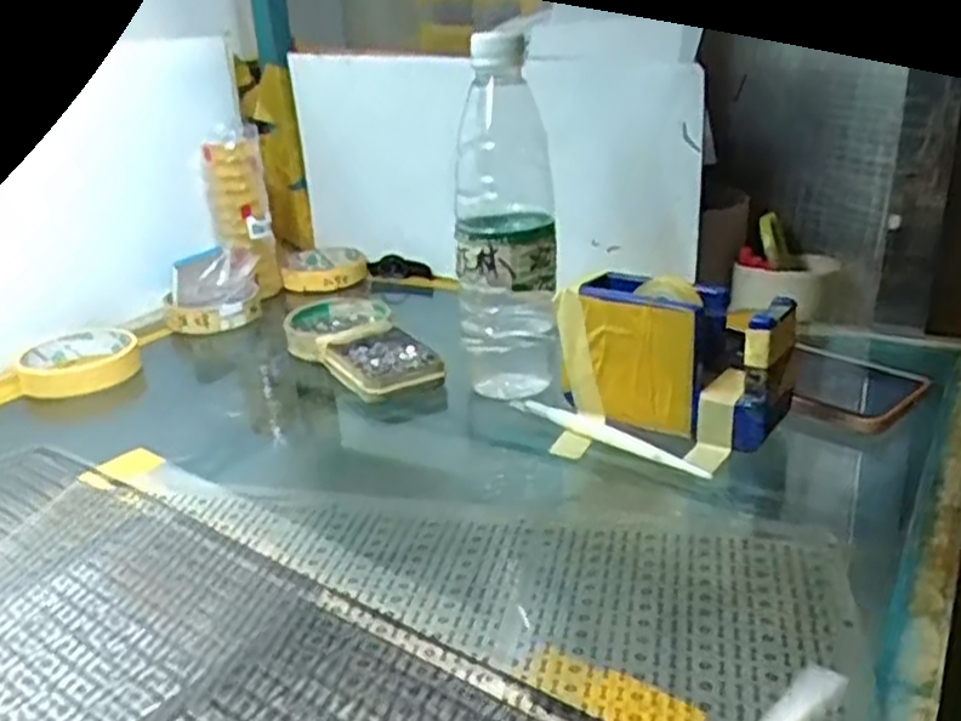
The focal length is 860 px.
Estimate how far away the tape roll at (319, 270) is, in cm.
85.1
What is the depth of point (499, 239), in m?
0.512
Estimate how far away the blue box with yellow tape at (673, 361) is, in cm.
51.5
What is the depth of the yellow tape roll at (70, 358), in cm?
67.6
